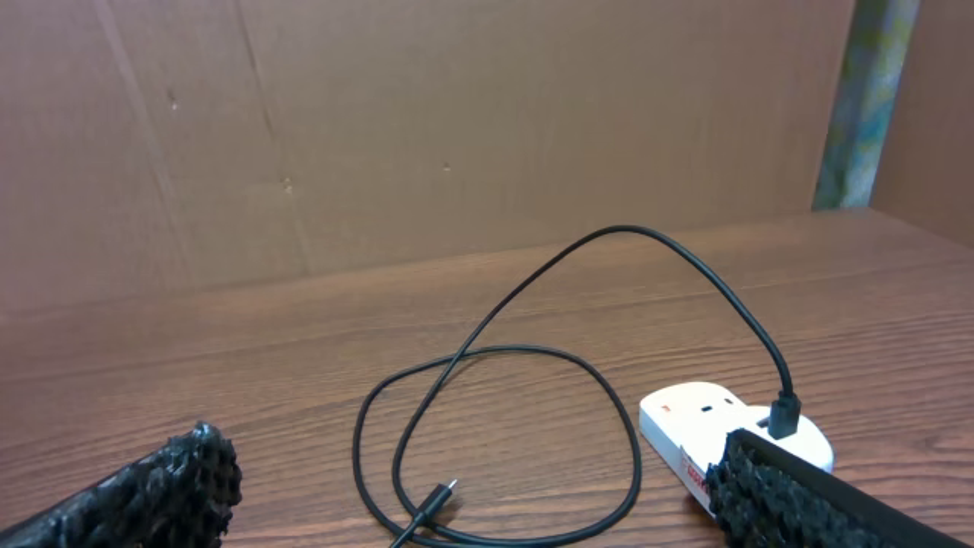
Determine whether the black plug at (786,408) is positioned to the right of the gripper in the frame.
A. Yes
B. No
A
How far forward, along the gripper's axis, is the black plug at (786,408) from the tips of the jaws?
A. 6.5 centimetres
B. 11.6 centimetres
B
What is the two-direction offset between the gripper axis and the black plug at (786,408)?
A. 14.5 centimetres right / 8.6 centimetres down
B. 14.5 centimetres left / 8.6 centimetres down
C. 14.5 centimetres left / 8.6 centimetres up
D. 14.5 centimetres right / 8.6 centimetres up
A
